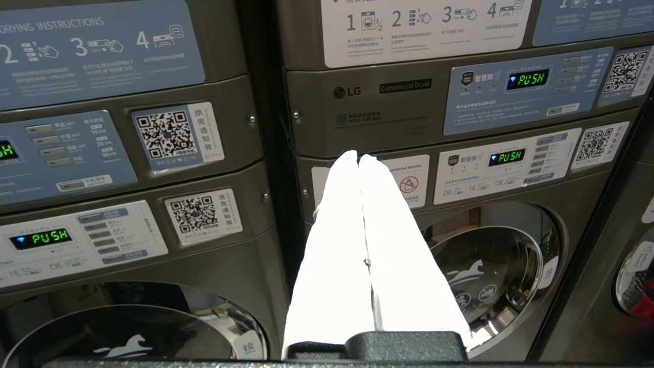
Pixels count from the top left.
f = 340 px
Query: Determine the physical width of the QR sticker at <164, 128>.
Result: around 6.1 centimeters
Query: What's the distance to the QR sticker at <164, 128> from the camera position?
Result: around 43.5 centimeters
